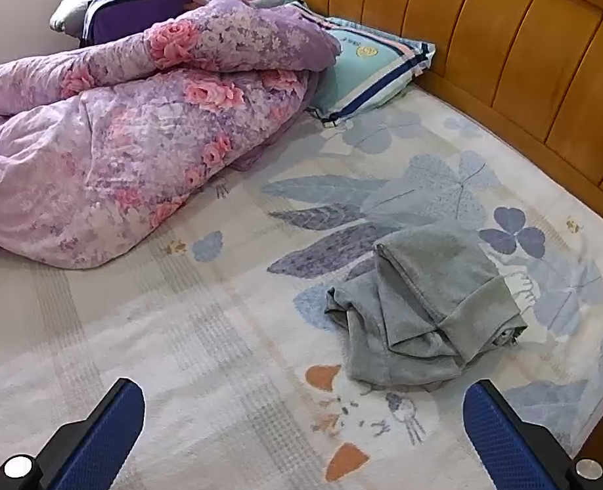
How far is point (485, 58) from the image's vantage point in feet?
2.920

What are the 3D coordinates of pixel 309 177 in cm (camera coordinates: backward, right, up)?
(-82.9, 1.7, 13.9)

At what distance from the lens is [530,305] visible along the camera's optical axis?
63.5 centimetres

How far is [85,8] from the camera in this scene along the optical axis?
1.680 meters

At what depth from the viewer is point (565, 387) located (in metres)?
0.532

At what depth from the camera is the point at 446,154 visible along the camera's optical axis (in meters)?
0.898

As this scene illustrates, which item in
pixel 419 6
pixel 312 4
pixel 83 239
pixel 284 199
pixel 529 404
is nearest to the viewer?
pixel 529 404

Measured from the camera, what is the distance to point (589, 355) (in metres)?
0.568

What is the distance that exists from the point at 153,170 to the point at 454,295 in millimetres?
538

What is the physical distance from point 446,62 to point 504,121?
23.2 cm

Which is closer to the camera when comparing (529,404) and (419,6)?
(529,404)

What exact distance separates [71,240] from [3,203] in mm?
176

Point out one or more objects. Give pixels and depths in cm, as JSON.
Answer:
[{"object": "grey garment", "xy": [425, 306], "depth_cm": 54.3}, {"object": "purple quilt", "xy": [41, 161], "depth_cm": 64.5}, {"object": "headboard", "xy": [534, 43], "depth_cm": 75.8}, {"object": "striped pillow", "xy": [370, 69], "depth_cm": 99.6}, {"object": "bed sheet", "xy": [173, 373], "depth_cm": 53.6}]

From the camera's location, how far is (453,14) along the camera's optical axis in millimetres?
908

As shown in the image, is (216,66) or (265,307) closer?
(265,307)

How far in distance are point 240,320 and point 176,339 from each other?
4.00 inches

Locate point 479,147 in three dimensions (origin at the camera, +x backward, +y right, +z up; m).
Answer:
(-0.918, 0.438, 0.247)

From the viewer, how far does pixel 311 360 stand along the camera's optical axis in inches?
22.05
